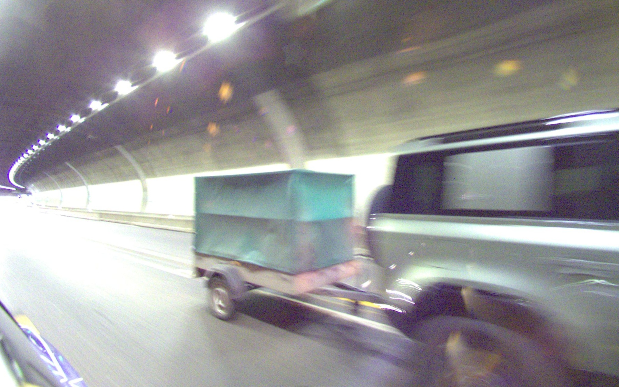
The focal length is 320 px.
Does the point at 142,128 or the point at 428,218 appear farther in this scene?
the point at 142,128

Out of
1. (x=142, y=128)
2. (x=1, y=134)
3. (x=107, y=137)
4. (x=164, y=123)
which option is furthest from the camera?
(x=1, y=134)

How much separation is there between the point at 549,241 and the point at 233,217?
3885 mm

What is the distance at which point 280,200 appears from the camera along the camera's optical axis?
3100mm

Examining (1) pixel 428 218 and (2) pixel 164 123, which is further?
(2) pixel 164 123

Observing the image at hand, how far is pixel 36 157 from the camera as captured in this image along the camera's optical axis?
44.0 m

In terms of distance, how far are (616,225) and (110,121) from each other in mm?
28218

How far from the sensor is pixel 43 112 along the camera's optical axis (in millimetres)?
25147

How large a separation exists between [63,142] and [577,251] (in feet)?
137

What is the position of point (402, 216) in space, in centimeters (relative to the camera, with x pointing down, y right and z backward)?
(16, 66, -219)

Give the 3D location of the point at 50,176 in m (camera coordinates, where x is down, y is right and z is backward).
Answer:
(-2.63, -44.37, -56.15)

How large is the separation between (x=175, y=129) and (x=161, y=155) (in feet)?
16.5

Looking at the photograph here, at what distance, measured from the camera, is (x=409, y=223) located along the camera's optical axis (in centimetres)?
212

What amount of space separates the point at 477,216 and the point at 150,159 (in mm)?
28561

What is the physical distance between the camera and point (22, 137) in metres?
35.4

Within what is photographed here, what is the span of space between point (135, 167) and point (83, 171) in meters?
16.5

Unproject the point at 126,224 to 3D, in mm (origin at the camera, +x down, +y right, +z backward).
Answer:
(1632, -9212, -16590)

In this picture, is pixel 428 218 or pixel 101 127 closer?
pixel 428 218

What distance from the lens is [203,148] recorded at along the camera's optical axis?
21.0 meters

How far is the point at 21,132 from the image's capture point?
32.7 m

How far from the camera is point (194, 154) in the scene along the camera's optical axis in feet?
72.4

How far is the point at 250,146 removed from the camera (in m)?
18.1

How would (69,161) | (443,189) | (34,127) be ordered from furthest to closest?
(69,161), (34,127), (443,189)
